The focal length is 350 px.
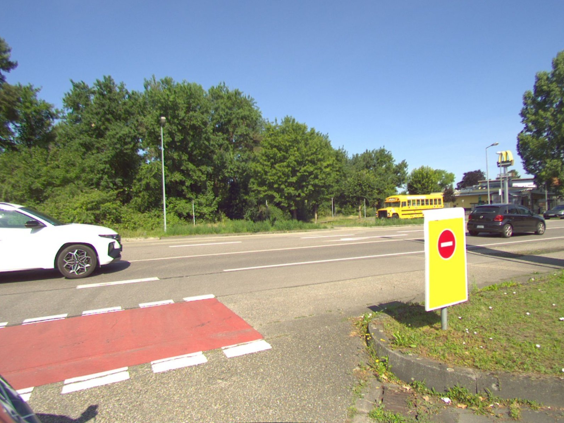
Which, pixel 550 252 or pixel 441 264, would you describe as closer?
pixel 441 264

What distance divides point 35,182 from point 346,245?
2447cm

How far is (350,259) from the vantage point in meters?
8.67

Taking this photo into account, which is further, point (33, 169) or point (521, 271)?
point (33, 169)

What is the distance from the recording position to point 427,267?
24.6 ft

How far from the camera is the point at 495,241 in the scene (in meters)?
12.7

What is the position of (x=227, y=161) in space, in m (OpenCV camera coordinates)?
(-5.45, -4.80, 35.08)

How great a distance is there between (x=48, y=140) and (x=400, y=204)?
41.0 m

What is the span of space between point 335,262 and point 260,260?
182cm

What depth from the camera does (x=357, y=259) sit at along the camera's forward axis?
346 inches

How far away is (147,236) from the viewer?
22.5 metres

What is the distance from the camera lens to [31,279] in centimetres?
669

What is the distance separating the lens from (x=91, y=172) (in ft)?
91.0

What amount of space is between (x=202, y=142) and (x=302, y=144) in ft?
32.8

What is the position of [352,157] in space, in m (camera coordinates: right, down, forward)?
(14.66, -10.88, 73.13)

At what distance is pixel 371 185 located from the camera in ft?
151

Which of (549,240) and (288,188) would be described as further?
(288,188)

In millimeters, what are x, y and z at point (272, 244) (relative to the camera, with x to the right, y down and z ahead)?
(-355, 1170, 12783)

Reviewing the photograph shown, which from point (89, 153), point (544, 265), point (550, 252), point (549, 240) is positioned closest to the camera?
point (544, 265)

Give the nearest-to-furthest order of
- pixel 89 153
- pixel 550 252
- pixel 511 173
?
1. pixel 550 252
2. pixel 89 153
3. pixel 511 173

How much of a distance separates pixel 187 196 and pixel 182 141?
5.10 metres

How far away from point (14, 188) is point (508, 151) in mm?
54497

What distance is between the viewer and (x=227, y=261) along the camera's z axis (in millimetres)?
8722
